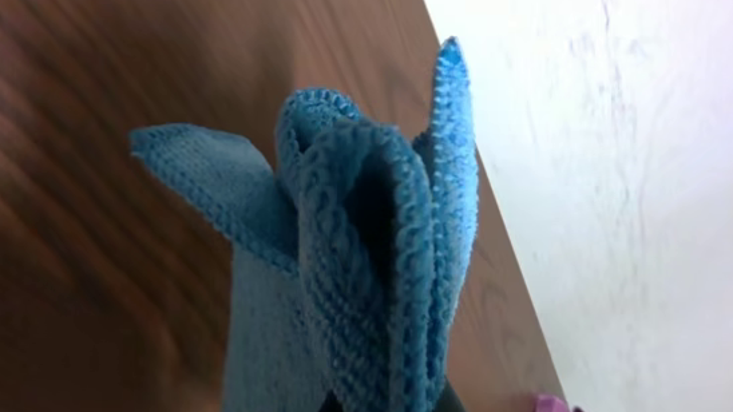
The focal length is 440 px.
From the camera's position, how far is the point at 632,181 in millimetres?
486

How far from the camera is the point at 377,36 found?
34.2cm

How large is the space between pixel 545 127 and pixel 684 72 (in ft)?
0.44

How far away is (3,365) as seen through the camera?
6.12 inches

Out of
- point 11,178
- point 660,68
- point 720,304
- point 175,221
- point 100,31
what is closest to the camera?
point 11,178

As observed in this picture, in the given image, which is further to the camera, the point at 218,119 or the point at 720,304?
the point at 720,304

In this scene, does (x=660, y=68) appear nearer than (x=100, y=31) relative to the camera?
No

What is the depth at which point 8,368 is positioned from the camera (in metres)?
0.16

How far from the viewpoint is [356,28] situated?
320 millimetres

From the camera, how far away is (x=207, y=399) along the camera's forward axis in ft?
0.72

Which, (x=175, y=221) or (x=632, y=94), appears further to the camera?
(x=632, y=94)

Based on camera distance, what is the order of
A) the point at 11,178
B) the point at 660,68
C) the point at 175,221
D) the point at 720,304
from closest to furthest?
the point at 11,178 < the point at 175,221 < the point at 660,68 < the point at 720,304

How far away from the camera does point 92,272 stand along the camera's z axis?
0.18 meters

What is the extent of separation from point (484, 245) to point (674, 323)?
1.207 ft

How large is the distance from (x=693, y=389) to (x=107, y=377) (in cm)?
92.7

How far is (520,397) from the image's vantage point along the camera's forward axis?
2.086 ft

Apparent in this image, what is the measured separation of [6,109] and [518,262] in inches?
23.40

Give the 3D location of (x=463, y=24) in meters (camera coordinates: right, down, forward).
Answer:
(0.095, -0.177, 0.423)

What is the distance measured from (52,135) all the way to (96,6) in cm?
5.7

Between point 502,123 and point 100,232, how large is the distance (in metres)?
0.42

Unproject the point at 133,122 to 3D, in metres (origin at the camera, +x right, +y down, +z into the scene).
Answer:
(-0.101, -0.036, 0.192)

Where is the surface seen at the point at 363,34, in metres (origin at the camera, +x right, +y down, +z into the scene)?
(-0.002, -0.128, 0.326)

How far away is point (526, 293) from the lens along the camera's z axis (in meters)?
0.66
